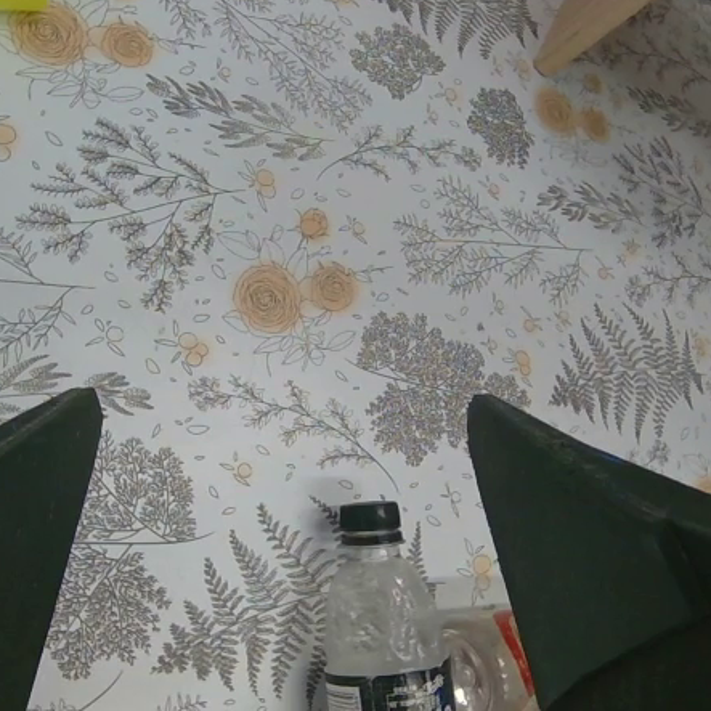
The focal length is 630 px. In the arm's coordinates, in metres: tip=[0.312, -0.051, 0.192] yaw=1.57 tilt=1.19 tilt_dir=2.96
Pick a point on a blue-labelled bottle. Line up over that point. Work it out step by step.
Blue-labelled bottle: at (376, 645)
Where the gripper would land: (136, 458)
Error right in the image ≈ 0.101 m
Error up in the image ≈ -0.082 m
Image right, in the arm's axes = (cos(yaw), sin(yaw)) = (cos(1.57), sin(1.57)) = (0.001, 1.000)
Image up, in the arm's axes = (-sin(yaw), cos(yaw)) = (-1.000, 0.001)
Move = error right × image right + error up × image up = 0.101 × (0.001, 1.000) + (-0.082) × (-1.000, 0.001) = (0.082, 0.101) m
Target = tip + move = (0.312, -0.051) + (0.082, 0.101) = (0.394, 0.050) m
Length of the move = √(0.082² + 0.101²) = 0.130 m
Lined up to begin with (within 0.02 m)? 0.130 ≥ 0.02, so no
